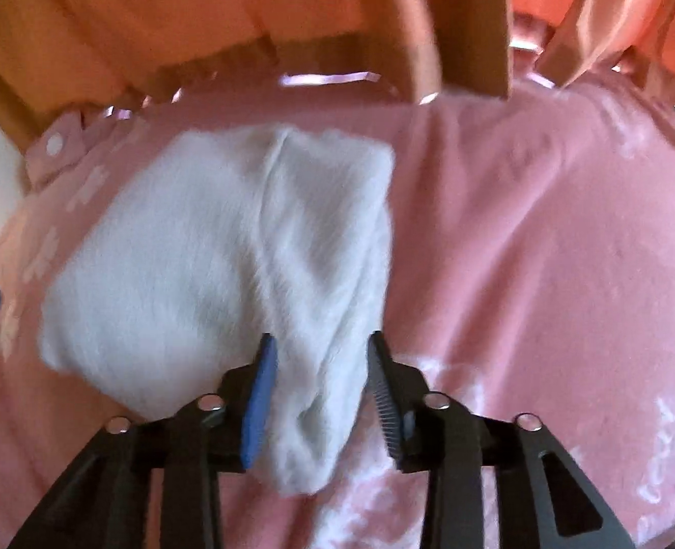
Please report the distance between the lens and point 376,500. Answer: around 15.0 cm
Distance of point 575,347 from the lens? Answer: around 17.3 cm
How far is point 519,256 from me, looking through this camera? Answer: around 21.7 cm
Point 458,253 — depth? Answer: around 22.6 cm
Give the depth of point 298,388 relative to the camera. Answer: around 14.9 cm
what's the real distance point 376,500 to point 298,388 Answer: around 8.8 cm
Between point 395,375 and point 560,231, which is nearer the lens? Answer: point 395,375
